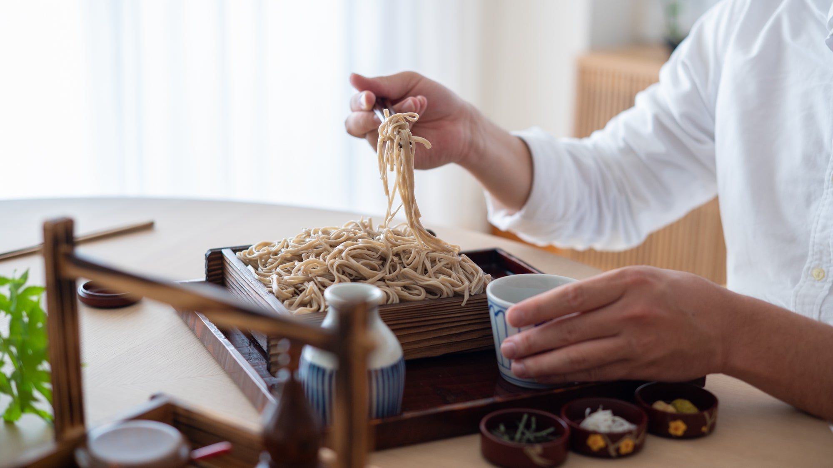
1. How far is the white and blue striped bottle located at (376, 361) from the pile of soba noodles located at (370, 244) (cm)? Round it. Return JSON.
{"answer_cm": 19}
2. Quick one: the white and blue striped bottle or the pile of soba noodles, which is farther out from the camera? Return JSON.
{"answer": "pile of soba noodles"}
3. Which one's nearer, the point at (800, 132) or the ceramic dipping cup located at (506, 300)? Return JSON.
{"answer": "ceramic dipping cup located at (506, 300)"}
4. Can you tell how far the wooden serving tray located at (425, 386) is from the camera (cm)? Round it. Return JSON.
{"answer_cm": 80}
